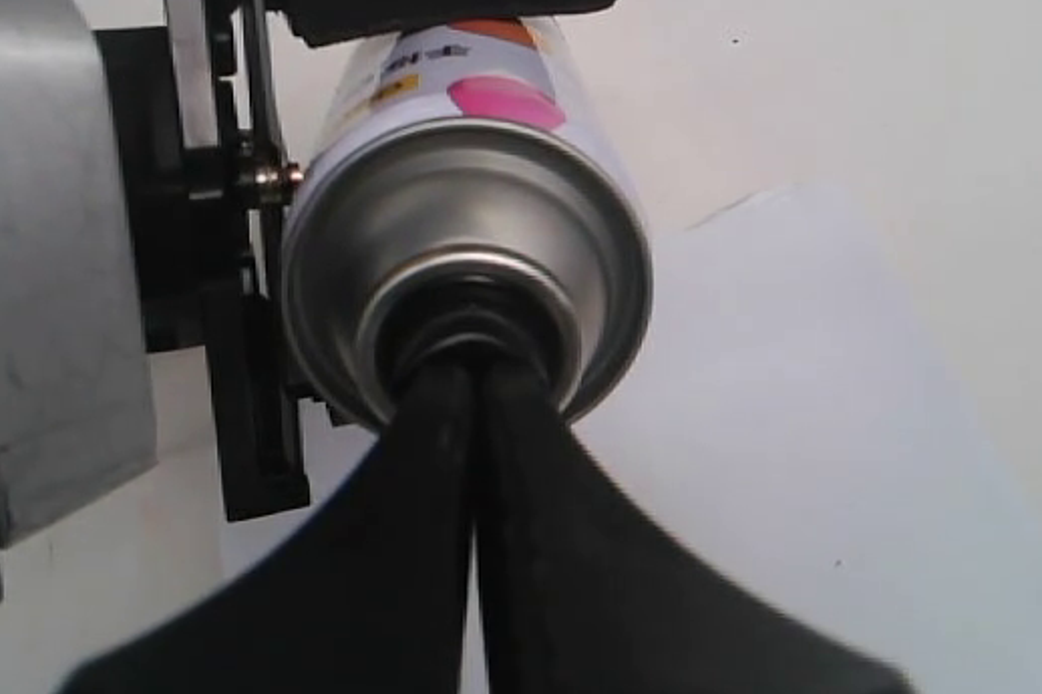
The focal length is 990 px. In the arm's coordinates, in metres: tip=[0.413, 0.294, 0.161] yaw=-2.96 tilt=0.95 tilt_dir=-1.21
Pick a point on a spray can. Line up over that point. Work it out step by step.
Spray can: at (503, 200)
Where the gripper would land: (607, 692)
Gap right in the image ~ 0.003 m
Gap up in the image ~ 0.045 m
Image right, in the arm's axes = (cos(yaw), sin(yaw)) = (cos(-2.96), sin(-2.96)) = (-0.984, -0.181)
Image up, in the arm's axes = (-sin(yaw), cos(yaw)) = (0.181, -0.984)
Move = gap right * image right + gap up * image up = 0.003 * (-0.984, -0.181) + 0.045 * (0.181, -0.984) = (0.005, -0.045) m
New position = tip + move = (0.413, 0.294) + (0.005, -0.045) = (0.418, 0.249) m
Length of the move = sqrt(0.005**2 + (-0.045)**2) = 0.045 m
Lined up before the move (within 0.02 m)? 0.045 >= 0.02, so no
